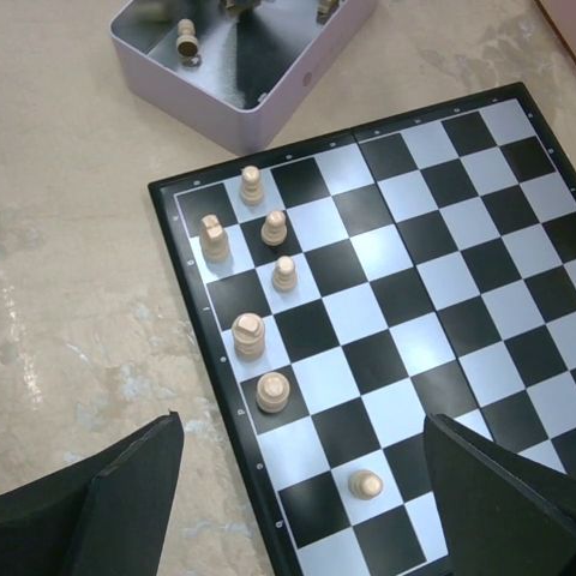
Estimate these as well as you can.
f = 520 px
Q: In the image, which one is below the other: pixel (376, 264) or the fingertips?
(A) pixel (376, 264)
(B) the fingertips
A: (B) the fingertips
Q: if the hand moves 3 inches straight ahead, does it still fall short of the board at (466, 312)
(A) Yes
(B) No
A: (A) Yes
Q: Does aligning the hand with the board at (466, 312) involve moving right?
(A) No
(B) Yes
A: (B) Yes
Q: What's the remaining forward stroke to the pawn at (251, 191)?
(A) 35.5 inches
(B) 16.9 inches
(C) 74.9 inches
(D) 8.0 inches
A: (D) 8.0 inches
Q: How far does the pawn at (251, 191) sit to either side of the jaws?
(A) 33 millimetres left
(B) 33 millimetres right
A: (A) 33 millimetres left
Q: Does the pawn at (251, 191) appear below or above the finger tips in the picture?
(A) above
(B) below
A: (A) above
